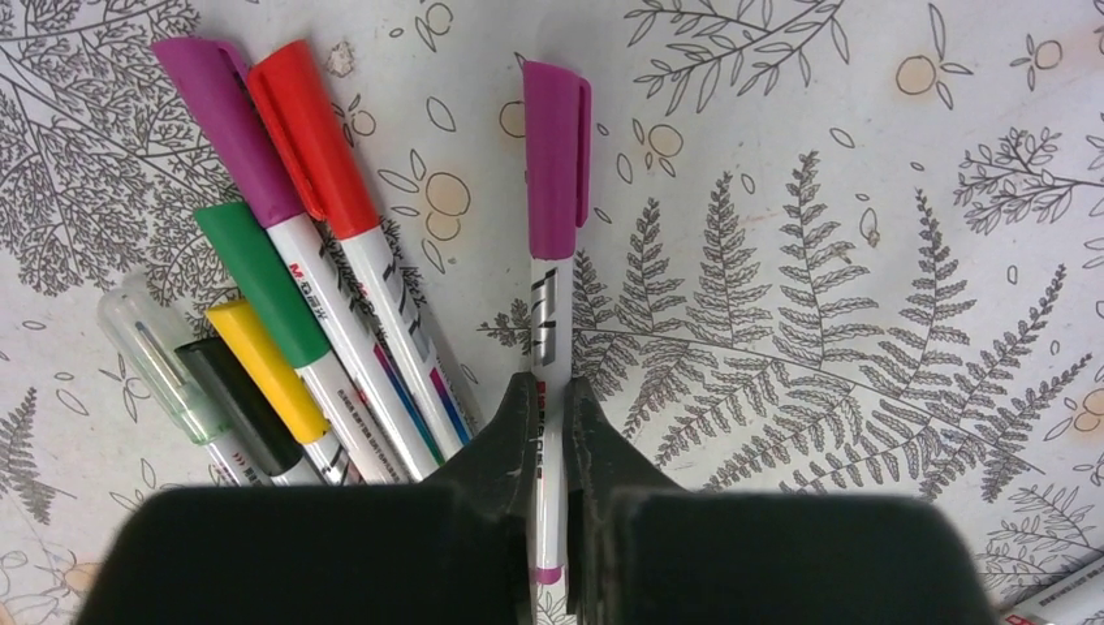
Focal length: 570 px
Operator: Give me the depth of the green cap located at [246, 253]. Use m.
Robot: 0.128 m
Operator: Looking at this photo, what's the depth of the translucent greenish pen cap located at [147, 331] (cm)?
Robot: 14.6 cm
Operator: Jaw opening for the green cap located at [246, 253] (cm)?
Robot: 1.1 cm
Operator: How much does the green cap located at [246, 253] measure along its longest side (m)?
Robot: 0.041 m
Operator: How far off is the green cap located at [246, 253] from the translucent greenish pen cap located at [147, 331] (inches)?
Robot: 1.8 in
